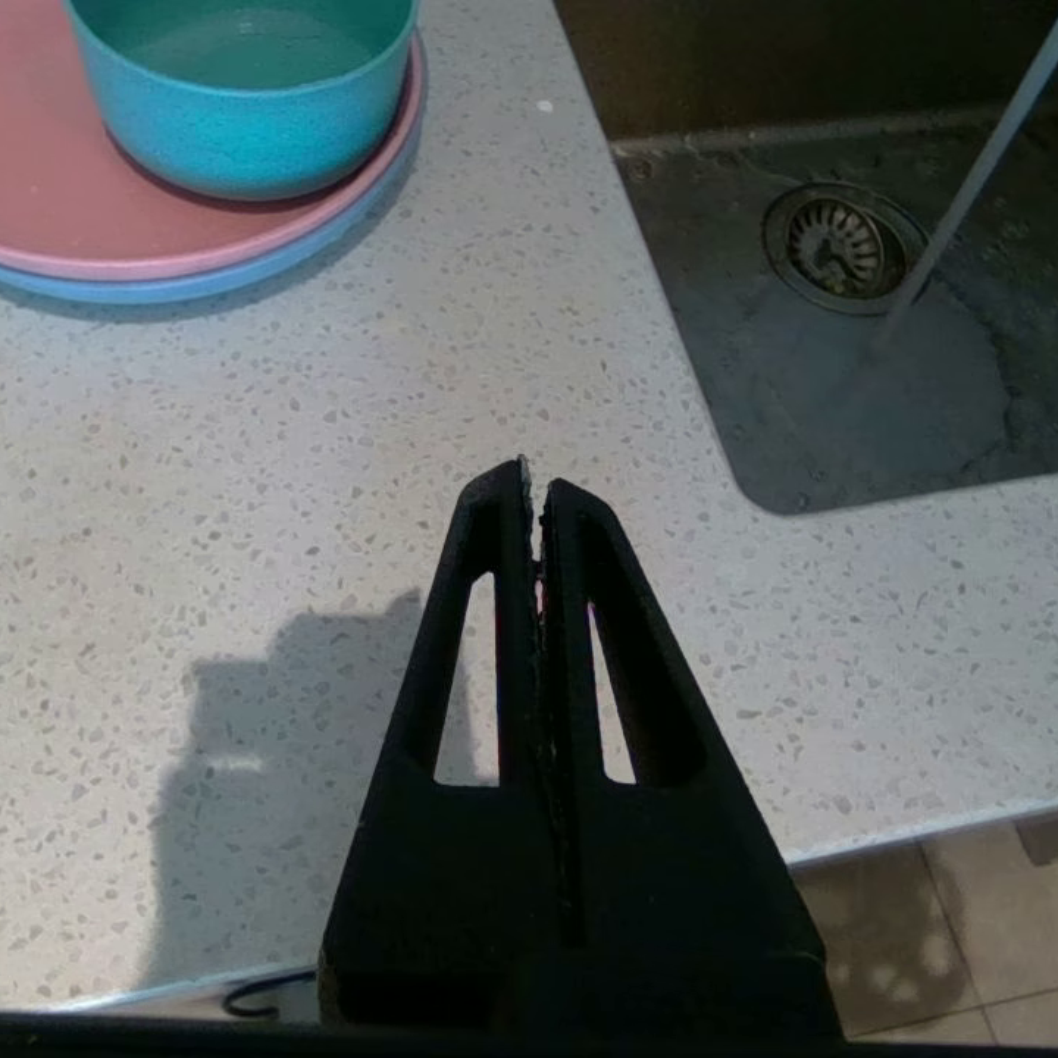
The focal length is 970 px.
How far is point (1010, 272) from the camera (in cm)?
65.7
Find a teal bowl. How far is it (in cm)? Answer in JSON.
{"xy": [284, 130], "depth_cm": 29.9}
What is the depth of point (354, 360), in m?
0.329
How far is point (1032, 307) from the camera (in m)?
0.643
